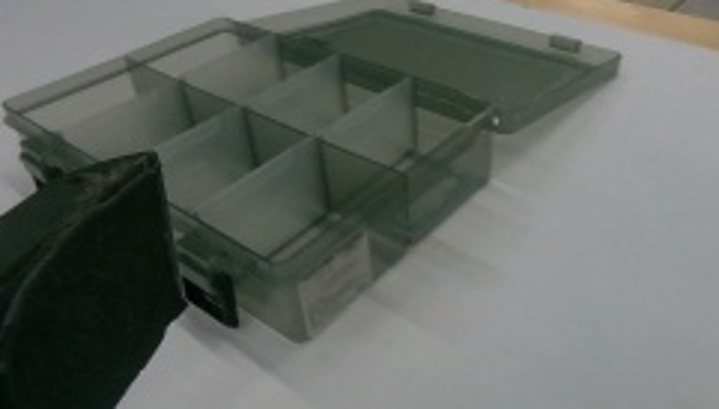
[request] How far off is the surface at 505,237 from whoever took this picture? No need to be exact.
[reply] ~28cm
[request] I want to know how far the surface at 356,344 is from the camera. No need to be exact.
[reply] ~24cm
[request] Checking: how far is the surface at 592,279 from the surface at 505,237? No need to be exact.
[reply] ~4cm
[request] The surface at 386,55 — depth? No need to be exact.
[reply] ~42cm
[request] Need to know how much deeper the surface at 392,123 is than the surface at 96,362. No need to be exact.
[reply] ~23cm
